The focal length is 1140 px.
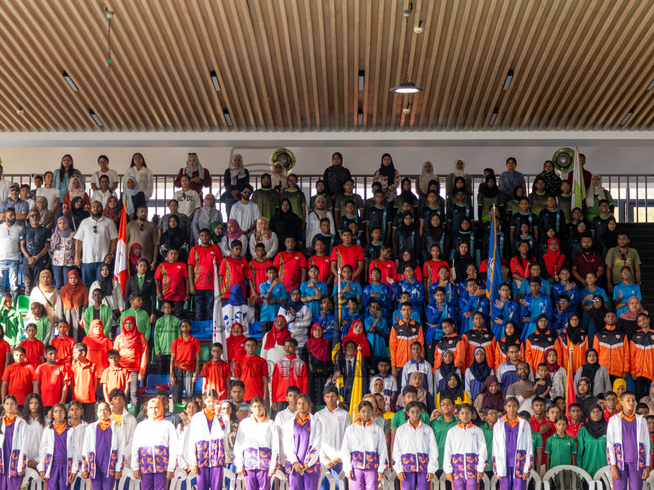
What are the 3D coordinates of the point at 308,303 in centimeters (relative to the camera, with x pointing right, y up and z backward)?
(-26, -83, -1603)

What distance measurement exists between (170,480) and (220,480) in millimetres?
646

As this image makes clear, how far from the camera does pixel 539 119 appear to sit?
63.7 feet

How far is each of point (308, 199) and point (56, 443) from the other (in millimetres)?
11070

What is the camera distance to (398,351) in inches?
606

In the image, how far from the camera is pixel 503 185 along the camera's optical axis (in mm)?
20095

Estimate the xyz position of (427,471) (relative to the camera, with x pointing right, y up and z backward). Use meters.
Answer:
(1.13, -2.55, -12.82)

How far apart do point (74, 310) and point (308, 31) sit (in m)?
5.24

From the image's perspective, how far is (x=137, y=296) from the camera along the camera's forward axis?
15703 mm

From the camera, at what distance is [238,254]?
16473mm

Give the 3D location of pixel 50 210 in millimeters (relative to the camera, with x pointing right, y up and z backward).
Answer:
(-4507, 560, -18425)

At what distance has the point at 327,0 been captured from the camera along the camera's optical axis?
13993 millimetres

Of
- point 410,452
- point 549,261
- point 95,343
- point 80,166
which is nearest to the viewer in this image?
point 410,452

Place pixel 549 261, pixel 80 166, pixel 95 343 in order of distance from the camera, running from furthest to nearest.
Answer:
pixel 80 166 → pixel 549 261 → pixel 95 343

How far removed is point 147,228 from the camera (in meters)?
17.8

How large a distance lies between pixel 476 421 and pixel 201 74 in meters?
6.86

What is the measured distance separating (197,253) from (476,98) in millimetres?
5071

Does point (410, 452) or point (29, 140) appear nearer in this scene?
point (410, 452)

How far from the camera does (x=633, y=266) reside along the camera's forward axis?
17.5 metres

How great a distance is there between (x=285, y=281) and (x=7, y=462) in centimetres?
512

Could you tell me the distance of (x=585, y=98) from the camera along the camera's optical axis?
18.1m

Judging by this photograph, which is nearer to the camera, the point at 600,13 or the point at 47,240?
the point at 600,13

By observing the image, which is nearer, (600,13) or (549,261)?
(600,13)
